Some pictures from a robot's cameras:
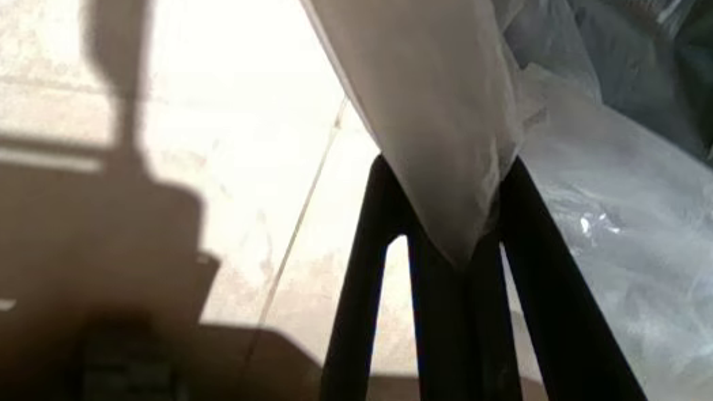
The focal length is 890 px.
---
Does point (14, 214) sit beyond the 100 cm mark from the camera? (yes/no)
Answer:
no
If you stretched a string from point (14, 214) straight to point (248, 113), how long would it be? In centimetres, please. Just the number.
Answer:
15.1
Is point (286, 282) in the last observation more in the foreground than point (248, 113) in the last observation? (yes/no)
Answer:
no
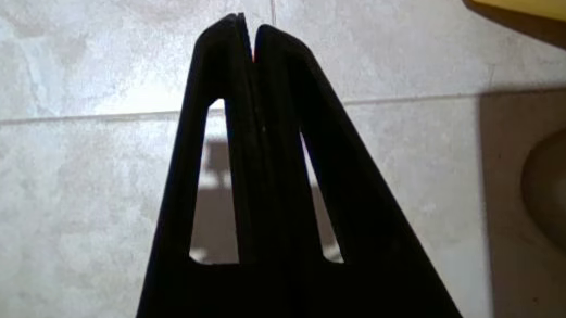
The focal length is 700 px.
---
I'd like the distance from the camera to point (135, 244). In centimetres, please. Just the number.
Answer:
62.4
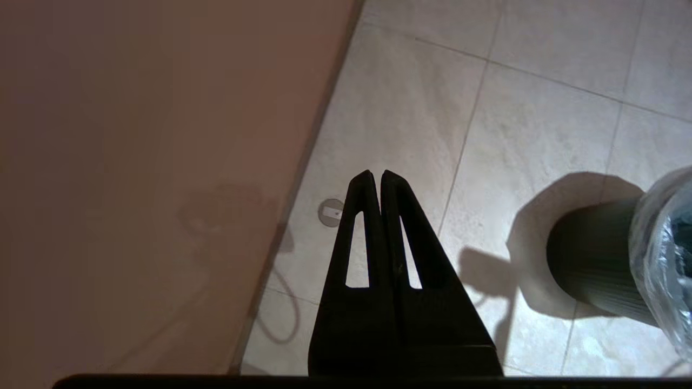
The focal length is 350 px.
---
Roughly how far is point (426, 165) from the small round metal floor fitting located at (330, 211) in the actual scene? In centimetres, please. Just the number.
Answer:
22.6
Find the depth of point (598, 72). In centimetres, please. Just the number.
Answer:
77.5
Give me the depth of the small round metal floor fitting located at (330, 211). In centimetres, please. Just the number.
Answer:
72.7
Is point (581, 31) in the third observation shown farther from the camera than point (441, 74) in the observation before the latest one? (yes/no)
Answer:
yes
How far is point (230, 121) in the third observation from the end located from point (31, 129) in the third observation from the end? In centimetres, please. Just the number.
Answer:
10.6
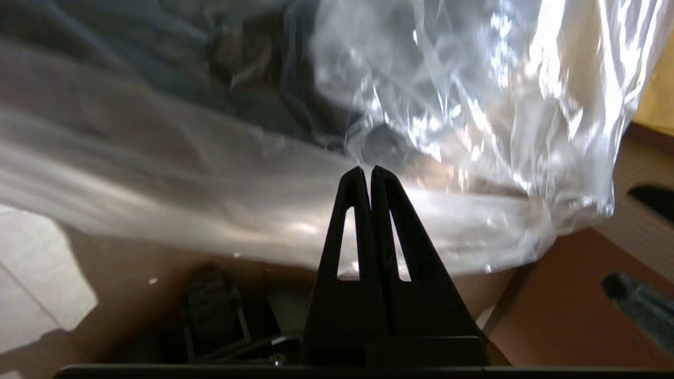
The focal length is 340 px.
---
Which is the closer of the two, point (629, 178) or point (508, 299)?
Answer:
point (629, 178)
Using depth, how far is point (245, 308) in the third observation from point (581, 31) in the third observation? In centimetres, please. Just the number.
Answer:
93.6
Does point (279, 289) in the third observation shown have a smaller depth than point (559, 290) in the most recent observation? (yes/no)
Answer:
yes
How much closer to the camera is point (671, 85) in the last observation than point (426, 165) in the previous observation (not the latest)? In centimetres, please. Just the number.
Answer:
32.6
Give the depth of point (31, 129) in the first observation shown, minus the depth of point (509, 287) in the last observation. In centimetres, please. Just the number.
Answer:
-74.3
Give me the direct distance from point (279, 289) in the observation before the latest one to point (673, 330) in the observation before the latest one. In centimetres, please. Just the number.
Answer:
60.1
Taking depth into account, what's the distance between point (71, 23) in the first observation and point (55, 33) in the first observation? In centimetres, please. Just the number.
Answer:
1.0
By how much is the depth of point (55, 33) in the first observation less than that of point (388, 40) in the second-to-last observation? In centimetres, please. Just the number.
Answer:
34.7
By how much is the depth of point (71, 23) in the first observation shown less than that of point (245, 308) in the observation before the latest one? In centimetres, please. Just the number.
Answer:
18.8
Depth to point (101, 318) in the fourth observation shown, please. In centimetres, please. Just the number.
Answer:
53.5
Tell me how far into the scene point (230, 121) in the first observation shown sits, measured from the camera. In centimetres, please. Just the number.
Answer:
49.6
